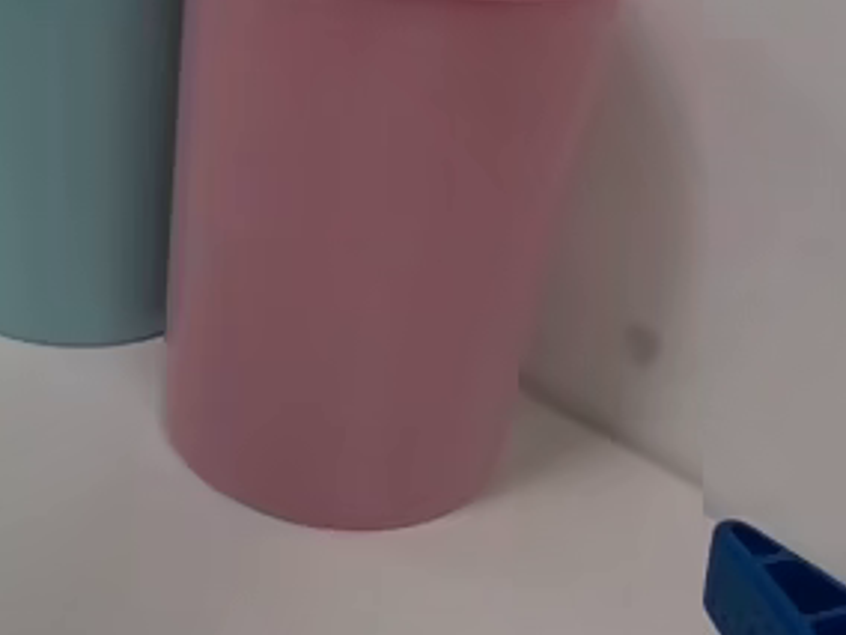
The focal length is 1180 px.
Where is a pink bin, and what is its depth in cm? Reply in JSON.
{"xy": [376, 141], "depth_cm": 38.3}
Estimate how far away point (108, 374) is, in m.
0.54
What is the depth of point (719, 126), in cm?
46.2
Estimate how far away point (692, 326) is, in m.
0.50
